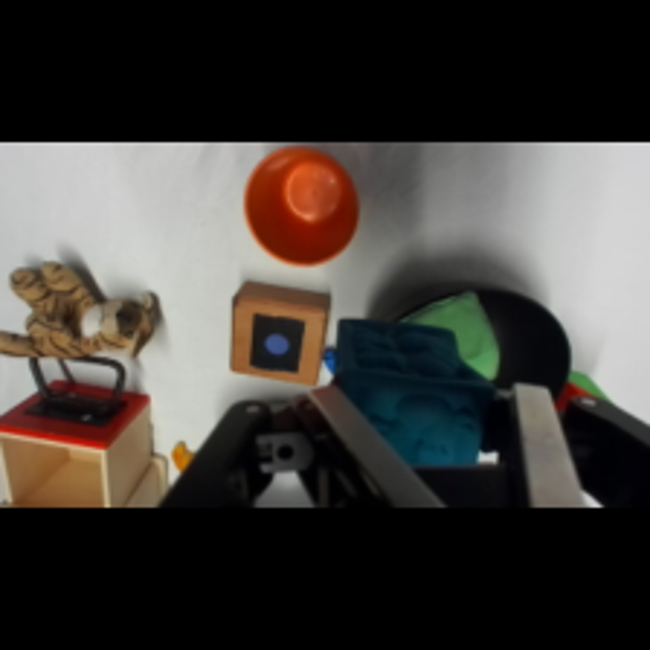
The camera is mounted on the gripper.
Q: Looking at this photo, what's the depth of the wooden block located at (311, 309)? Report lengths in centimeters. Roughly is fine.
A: 32 centimeters from the camera.
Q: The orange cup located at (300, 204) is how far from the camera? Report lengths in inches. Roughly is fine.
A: I'd estimate 12 inches.
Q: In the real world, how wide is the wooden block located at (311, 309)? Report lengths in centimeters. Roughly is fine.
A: 9 centimeters or so.
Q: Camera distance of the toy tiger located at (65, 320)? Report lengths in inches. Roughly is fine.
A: Depth: 13 inches.
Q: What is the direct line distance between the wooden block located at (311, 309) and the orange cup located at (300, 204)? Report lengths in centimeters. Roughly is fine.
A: Just about 9 centimeters.
